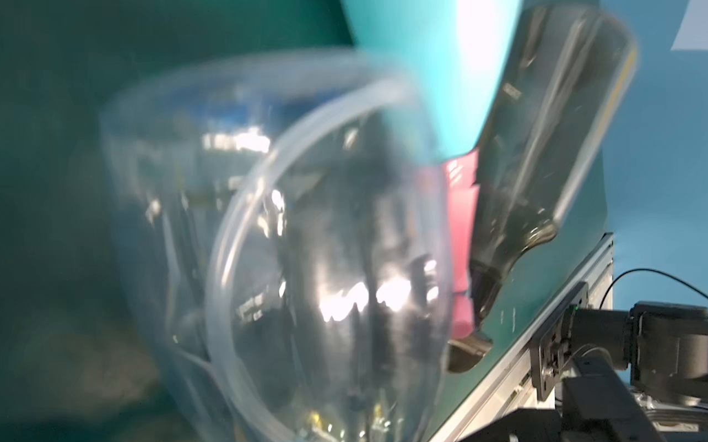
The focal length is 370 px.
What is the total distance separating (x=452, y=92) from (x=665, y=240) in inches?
24.58

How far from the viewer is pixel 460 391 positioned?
0.809 ft

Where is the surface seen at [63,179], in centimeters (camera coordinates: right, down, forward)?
(-7.7, -0.9, 10.2)

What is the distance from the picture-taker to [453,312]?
0.16m

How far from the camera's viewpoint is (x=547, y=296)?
378 millimetres

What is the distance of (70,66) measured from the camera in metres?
0.10

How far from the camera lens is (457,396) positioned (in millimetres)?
242

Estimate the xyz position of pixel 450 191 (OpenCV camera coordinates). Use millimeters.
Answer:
(44, -11, 172)

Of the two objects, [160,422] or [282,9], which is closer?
[160,422]

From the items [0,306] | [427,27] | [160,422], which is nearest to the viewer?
[0,306]

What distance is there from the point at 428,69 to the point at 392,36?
1.7 centimetres

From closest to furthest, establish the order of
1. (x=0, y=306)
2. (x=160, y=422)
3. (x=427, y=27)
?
(x=0, y=306), (x=160, y=422), (x=427, y=27)

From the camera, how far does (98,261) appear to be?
105 mm

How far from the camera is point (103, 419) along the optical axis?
10.3cm

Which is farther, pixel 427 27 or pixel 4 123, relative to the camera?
pixel 427 27

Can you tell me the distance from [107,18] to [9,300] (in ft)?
0.24

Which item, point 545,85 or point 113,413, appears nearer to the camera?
point 113,413

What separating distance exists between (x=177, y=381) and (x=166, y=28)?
100 millimetres

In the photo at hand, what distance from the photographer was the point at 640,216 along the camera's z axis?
0.59 meters

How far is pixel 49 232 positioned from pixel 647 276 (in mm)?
765

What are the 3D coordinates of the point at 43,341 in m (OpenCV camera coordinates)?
(-0.082, 0.030, 0.095)

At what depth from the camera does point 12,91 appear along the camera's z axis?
9.6cm

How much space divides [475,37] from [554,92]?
0.301 feet
